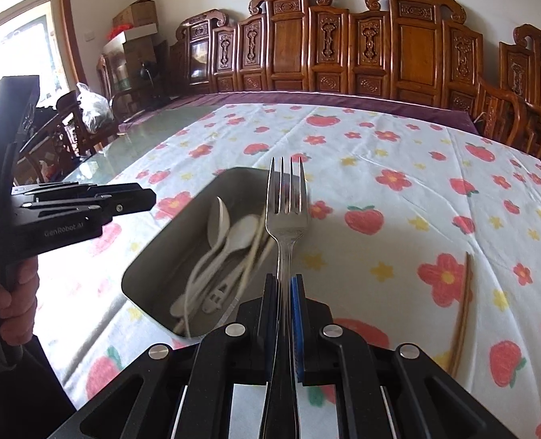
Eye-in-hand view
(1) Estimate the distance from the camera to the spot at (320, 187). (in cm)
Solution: approx. 34.5 cm
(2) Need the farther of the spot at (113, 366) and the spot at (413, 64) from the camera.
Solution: the spot at (413, 64)
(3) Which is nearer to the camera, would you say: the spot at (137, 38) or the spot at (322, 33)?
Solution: the spot at (322, 33)
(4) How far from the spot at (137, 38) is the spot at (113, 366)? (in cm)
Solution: approx. 210.4 cm
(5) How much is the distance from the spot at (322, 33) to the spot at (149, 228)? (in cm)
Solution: approx. 128.0 cm
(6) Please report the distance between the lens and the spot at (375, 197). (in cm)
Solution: approx. 31.2 cm
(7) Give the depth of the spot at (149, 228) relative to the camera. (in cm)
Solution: approx. 33.3 cm
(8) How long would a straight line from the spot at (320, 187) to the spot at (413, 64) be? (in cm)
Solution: approx. 105.6 cm
